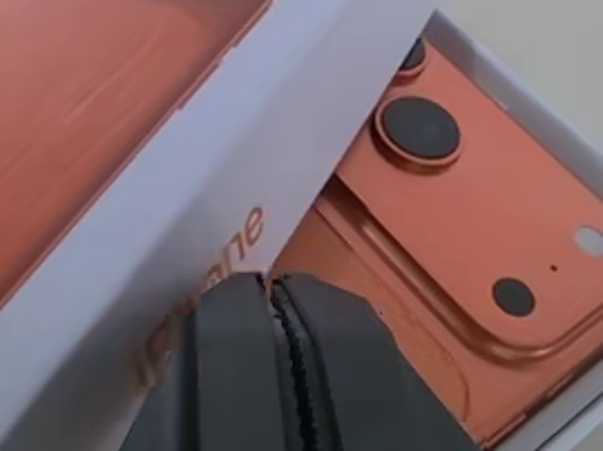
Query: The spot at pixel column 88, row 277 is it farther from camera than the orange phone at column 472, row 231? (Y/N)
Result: N
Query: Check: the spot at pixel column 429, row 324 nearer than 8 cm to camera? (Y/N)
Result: N
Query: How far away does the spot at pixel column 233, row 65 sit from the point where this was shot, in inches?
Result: 4.4 in
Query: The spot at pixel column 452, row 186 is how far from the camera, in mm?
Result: 152 mm
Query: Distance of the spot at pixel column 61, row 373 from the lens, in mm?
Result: 82 mm
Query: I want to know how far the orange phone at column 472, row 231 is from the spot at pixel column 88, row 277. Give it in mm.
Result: 77 mm
